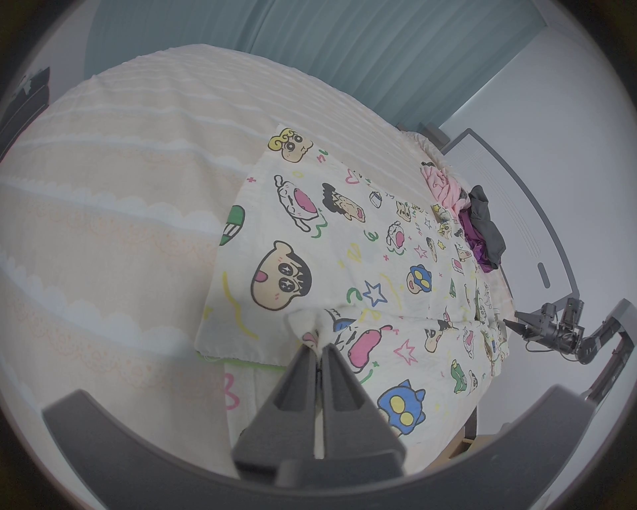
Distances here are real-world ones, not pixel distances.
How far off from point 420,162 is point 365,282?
2.751ft

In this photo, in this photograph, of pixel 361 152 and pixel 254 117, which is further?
pixel 361 152

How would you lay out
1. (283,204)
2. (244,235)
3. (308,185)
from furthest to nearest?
(308,185), (283,204), (244,235)

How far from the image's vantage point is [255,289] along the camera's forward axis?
0.098 metres

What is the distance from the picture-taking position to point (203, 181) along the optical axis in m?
0.117

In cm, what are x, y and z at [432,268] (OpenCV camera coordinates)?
(17.3, 2.0, 23.0)

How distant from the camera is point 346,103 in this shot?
0.580 meters

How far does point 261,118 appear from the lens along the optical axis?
206 millimetres

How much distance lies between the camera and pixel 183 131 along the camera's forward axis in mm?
127

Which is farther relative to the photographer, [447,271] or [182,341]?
[447,271]

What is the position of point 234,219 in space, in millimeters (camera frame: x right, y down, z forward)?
(-59, -25, 114)

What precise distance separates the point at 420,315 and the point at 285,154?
236mm

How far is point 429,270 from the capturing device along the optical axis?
224mm

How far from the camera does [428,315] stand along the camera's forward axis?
0.177 metres

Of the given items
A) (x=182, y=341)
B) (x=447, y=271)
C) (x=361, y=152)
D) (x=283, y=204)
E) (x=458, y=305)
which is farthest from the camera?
(x=361, y=152)

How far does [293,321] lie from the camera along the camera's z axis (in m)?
0.096

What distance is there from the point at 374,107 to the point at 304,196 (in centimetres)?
155.1

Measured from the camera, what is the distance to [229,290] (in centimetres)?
9.1

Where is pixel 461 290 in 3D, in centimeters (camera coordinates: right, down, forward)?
(27.2, 6.6, 26.3)

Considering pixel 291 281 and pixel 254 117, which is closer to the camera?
pixel 291 281

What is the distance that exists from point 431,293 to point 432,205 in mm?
325

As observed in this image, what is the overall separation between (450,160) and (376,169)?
56.92 inches

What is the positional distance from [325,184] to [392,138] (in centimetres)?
68.2
